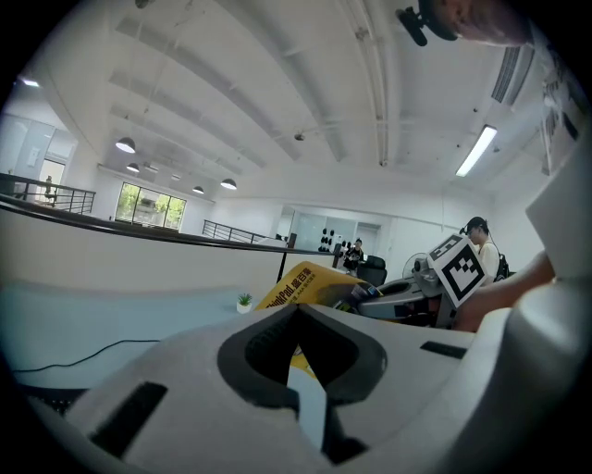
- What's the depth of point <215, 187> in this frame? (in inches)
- 258.4 in
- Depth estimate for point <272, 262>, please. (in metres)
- 1.129 m
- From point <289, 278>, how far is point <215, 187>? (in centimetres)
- 801.3 cm
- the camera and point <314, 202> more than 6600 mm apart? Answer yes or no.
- no
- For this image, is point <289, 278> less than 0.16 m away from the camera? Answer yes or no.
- no
